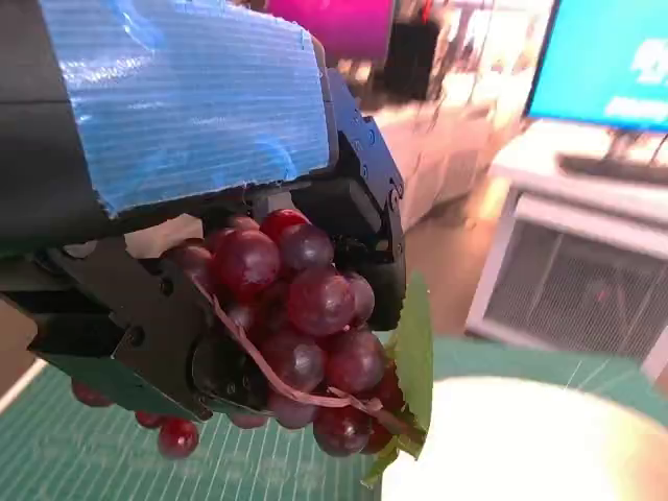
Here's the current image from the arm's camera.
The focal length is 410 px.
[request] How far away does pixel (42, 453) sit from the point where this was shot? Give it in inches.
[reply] Around 11.1in.
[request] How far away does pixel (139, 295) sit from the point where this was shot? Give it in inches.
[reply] Around 3.0in.
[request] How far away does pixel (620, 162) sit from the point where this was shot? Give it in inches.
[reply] Around 45.5in.
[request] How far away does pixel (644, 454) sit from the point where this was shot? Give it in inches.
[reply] Around 11.6in.
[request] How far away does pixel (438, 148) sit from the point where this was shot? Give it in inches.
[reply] Around 95.0in.
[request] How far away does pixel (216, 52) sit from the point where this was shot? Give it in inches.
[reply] Around 2.4in.
